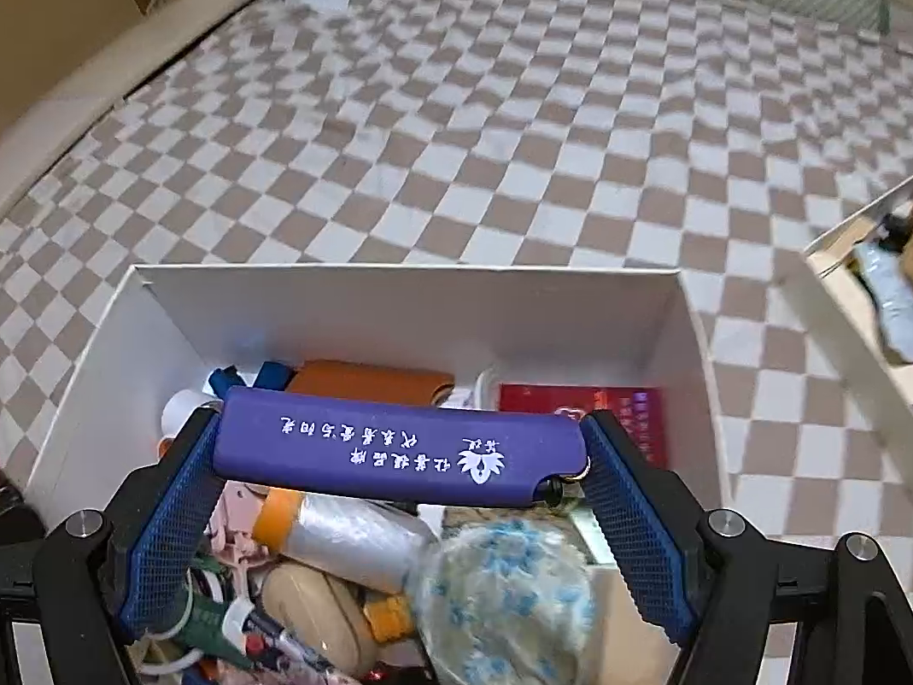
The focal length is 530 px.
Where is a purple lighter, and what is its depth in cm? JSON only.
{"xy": [401, 446], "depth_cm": 10.3}
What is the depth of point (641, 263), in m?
0.36
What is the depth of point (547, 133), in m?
0.47
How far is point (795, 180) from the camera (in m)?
0.38
